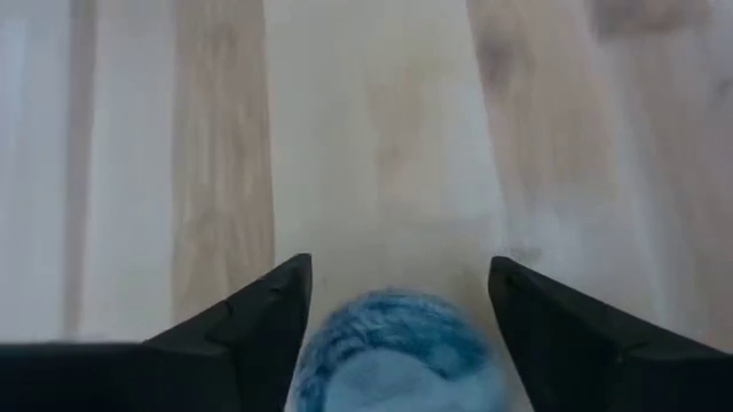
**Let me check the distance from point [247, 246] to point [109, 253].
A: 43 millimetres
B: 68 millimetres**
B

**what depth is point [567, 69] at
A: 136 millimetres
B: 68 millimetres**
A

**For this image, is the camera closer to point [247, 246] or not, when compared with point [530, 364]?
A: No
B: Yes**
A

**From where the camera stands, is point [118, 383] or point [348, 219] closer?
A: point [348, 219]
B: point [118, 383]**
B

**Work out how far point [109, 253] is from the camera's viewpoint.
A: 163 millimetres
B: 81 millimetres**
A

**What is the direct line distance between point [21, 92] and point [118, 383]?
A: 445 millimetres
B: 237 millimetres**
B

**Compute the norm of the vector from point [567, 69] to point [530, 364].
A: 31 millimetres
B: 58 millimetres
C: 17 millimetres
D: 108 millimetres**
D

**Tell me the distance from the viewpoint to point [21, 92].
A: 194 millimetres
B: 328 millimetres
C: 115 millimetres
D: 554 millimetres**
A

